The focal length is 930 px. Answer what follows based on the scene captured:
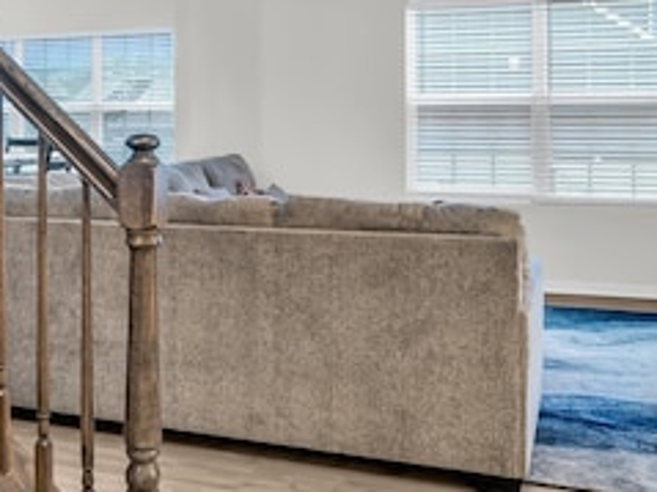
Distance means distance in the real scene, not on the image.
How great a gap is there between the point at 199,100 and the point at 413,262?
3.89 meters

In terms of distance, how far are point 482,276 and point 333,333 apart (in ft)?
1.71

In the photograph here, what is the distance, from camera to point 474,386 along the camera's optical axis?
3.10 metres

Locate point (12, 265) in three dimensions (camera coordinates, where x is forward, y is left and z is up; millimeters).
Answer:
(3504, 1229, -78)

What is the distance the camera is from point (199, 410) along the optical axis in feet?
11.0

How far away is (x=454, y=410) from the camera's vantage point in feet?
10.2

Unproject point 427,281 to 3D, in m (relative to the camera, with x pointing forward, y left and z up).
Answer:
(3.09, -0.30, -0.11)

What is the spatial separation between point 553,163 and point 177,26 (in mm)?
2739

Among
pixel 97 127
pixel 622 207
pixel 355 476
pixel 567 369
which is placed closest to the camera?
pixel 355 476

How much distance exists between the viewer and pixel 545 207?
21.3 feet

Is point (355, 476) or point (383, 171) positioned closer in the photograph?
point (355, 476)

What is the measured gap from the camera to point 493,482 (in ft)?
10.3

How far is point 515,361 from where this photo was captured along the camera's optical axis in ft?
10.0

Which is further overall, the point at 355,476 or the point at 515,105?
the point at 515,105

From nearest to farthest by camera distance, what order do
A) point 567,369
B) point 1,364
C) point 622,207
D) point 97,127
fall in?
point 1,364 < point 567,369 < point 622,207 < point 97,127

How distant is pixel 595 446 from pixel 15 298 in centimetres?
221

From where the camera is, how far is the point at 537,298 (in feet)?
11.9

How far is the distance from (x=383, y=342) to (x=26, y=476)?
4.68 ft

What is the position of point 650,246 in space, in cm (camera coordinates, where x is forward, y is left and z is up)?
(634, -199, 3)

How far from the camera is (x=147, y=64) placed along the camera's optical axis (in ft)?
25.8

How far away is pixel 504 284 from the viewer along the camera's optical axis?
3027 mm

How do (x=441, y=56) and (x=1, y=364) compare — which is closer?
(x=1, y=364)

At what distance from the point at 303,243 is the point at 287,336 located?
0.33 metres
